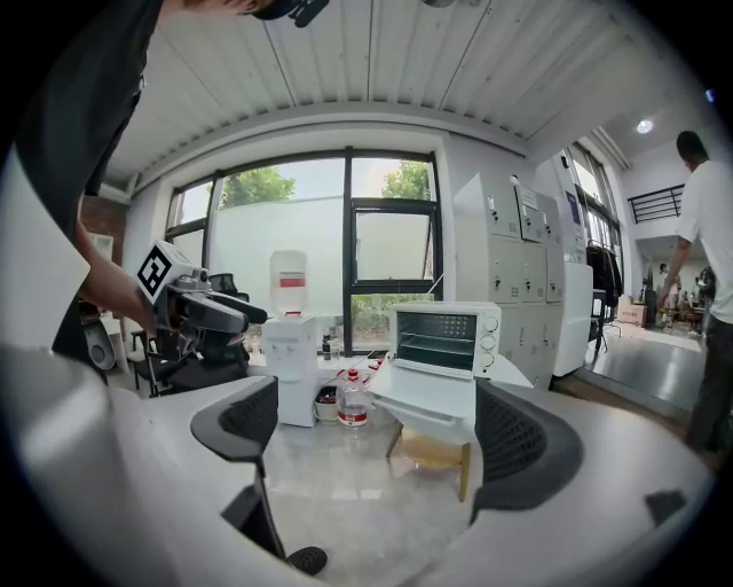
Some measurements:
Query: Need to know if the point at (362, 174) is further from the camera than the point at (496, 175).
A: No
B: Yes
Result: B
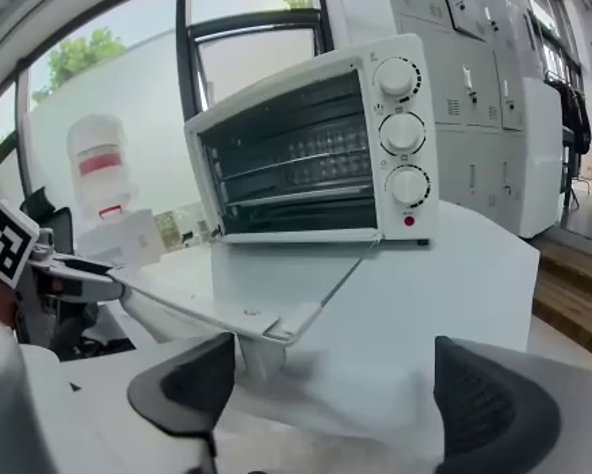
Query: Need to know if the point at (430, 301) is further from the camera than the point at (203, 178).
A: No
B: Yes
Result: A
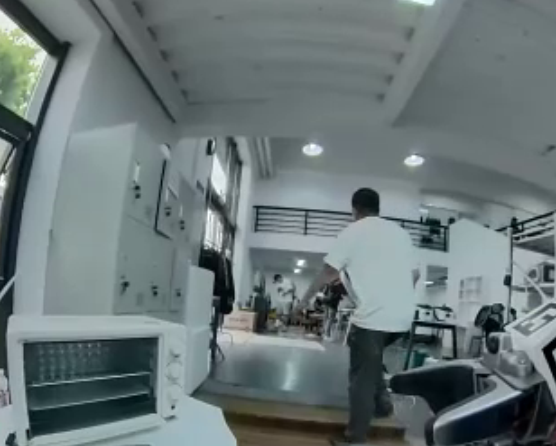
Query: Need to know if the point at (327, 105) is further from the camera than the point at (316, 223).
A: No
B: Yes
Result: A
